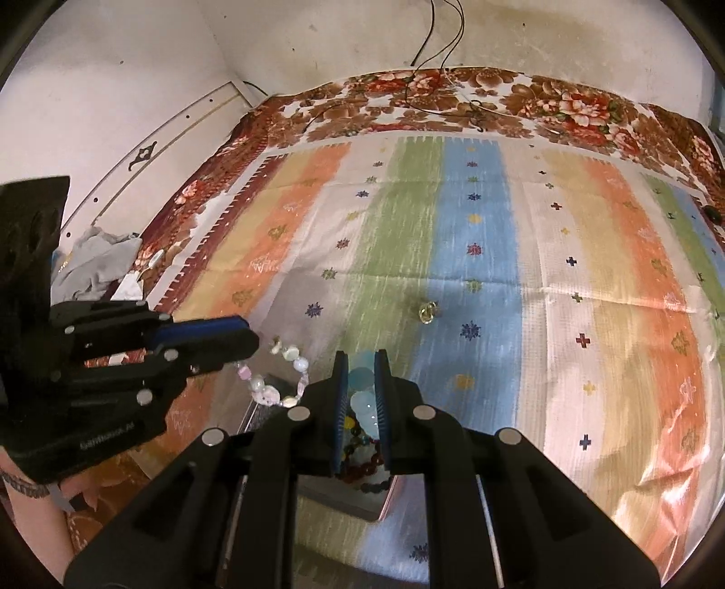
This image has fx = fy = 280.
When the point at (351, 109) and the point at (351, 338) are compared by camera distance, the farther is the point at (351, 109).
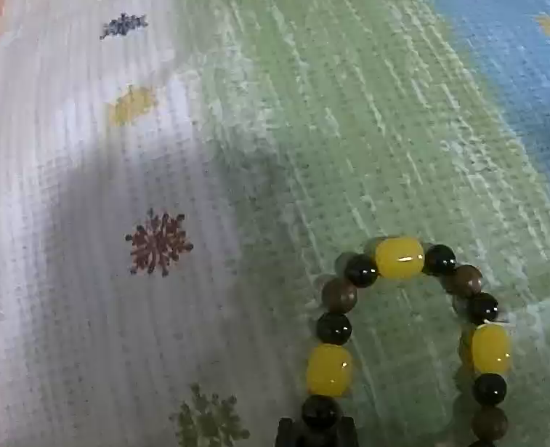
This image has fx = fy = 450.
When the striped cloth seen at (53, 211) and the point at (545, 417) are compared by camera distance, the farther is the striped cloth seen at (53, 211).
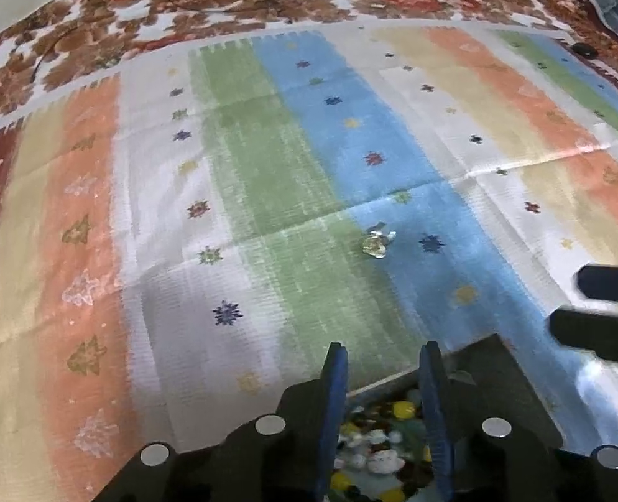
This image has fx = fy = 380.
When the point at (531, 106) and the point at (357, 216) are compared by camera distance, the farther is the point at (531, 106).
